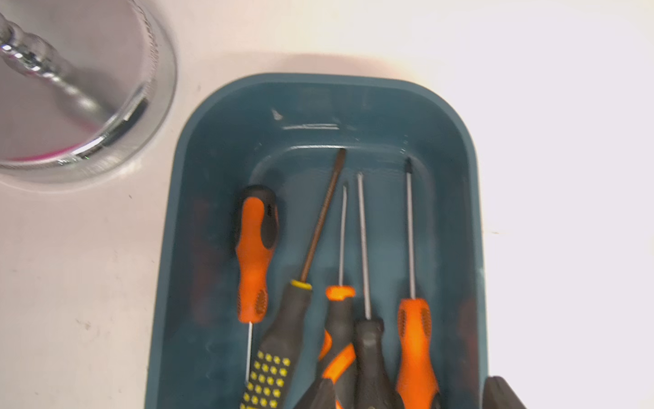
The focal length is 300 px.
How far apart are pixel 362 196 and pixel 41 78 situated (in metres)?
0.224

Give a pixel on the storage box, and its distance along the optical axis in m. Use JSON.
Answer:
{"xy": [196, 212], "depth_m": 0.193}

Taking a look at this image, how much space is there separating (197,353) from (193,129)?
118 millimetres

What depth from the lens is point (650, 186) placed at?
0.208 meters

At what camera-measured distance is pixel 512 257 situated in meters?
0.213

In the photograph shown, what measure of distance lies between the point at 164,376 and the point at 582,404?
0.887 feet

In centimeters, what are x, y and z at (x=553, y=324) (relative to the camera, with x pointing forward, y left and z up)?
(20.0, -17.1, -8.6)

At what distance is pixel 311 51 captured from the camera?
266 millimetres

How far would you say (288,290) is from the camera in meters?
0.209

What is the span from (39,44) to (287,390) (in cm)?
26.0

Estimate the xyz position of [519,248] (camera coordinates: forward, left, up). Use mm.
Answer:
(213, -150, -33)

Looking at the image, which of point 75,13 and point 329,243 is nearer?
point 329,243

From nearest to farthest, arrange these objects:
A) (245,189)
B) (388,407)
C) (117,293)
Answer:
(388,407), (245,189), (117,293)

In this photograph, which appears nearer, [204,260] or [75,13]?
[204,260]

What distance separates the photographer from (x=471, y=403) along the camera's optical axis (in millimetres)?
154

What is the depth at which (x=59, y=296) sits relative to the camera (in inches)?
9.73

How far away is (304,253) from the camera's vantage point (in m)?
0.228

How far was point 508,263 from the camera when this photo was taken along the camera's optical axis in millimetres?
213
